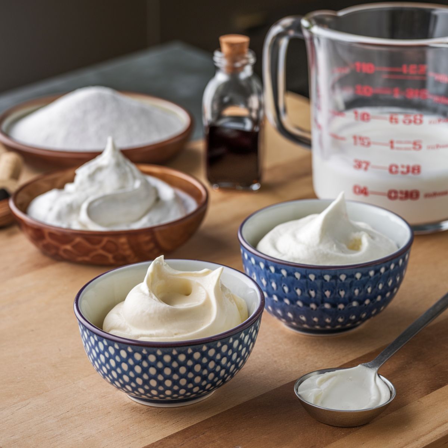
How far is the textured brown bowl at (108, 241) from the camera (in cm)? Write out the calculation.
Edge pixels: (8, 206), (208, 195)
Physical span ≈ 14.0 cm
Apparent span = √((208 − 8)² + (206 − 195)²) = 200 px
Focal length ≈ 1320 px
Distance = focal length × physical span ÷ apparent span = 1320 × 14.0 ÷ 200 = 92.4 cm
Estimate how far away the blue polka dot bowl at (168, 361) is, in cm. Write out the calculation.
Edge pixels: (73, 310), (264, 310)
Physical span ≈ 11.2 cm
Apparent span = 264 − 73 = 191 px
Distance = focal length × physical span ÷ apparent span = 1320 × 11.2 ÷ 191 = 77.4 cm
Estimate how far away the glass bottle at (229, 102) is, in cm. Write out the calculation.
Edge pixels: (232, 34), (232, 189)
Physical span ≈ 12.0 cm
Apparent span = 189 − 34 = 155 px
Distance = focal length × physical span ÷ apparent span = 1320 × 12.0 ÷ 155 = 102.2 cm
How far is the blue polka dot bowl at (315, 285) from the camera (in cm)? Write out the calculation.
Edge pixels: (237, 237), (413, 237)
Physical span ≈ 11.1 cm
Apparent span = 413 − 237 = 176 px
Distance = focal length × physical span ÷ apparent span = 1320 × 11.1 ÷ 176 = 83.2 cm
